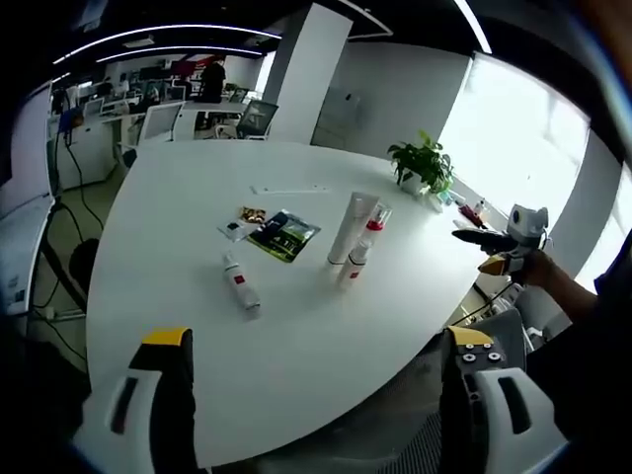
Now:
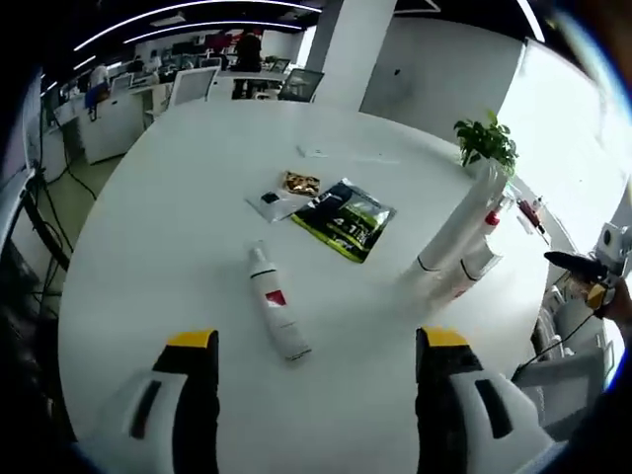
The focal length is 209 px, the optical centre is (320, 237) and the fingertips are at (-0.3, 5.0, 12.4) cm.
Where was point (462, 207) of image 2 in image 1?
[345, 222]
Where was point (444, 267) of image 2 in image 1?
[343, 260]
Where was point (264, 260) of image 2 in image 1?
[231, 261]
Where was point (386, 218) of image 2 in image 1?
[312, 234]
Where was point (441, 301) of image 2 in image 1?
[346, 282]
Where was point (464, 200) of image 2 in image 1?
[345, 217]
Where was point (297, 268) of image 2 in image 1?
[251, 267]
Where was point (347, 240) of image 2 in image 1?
[282, 250]
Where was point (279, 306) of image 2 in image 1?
[242, 284]
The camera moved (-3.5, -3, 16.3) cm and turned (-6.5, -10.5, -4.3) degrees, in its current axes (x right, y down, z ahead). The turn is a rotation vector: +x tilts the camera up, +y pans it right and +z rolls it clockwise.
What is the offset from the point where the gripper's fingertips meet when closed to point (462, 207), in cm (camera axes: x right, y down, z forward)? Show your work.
Match in image 1: (345, 222)
Lens distortion: too large to triangulate
Depth by eye: about 17.3 cm
Right of the camera: about 14.4 cm
Down from the camera: about -2.9 cm
From the fingertips = (right, down, depth) - fingertips = (14.4, -2.9, 17.3) - (-0.3, 5.0, 12.4) = (14.7, -7.9, 4.9) cm
If I closed now, would that point be between the fingertips? no
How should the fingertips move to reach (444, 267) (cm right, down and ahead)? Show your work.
Match in image 1: (343, 260)
Lens distortion: too large to triangulate
Depth by eye: about 23.3 cm
Right of the camera: about 16.1 cm
Down from the camera: about 3.9 cm
From the fingertips = (right, down, depth) - fingertips = (16.1, 3.9, 23.3) - (-0.3, 5.0, 12.4) = (16.4, -1.1, 10.9) cm
If I closed now, would that point be between the fingertips? no
